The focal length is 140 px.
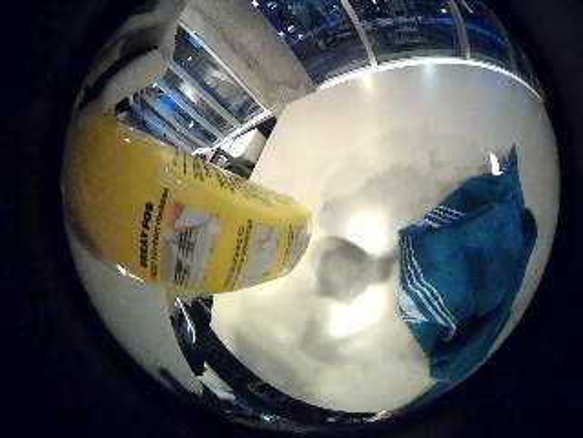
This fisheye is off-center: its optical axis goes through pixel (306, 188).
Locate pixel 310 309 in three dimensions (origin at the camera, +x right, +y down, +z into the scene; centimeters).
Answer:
(0.1, 19.3, 16.3)

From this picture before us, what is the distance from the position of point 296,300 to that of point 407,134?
1.183 ft

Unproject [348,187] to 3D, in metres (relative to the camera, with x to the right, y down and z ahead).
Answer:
(0.070, 0.006, 0.240)

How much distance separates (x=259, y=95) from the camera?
1157 millimetres

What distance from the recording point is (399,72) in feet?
1.065

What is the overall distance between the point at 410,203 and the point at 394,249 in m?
0.070

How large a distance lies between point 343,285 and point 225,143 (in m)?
2.865

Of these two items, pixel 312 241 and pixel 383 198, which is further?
pixel 312 241

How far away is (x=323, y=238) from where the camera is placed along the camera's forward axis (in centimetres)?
21.7

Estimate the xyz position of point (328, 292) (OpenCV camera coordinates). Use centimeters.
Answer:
(2.8, 16.0, 16.6)

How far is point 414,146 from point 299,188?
0.801 feet

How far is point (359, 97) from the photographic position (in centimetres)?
35.5

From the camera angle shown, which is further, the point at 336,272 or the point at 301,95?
the point at 301,95

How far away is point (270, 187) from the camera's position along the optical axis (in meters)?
0.359

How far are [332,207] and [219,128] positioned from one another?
370.2 cm

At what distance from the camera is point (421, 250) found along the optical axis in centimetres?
11.9

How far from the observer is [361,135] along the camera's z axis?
281 millimetres

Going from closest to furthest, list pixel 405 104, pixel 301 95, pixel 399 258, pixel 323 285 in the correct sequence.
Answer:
pixel 399 258 → pixel 323 285 → pixel 405 104 → pixel 301 95

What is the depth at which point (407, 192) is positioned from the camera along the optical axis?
18.0 cm

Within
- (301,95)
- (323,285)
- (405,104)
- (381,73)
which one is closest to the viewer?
(323,285)

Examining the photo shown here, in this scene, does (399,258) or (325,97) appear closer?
(399,258)

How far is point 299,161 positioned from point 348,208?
18.3cm

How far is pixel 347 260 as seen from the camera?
18.1cm
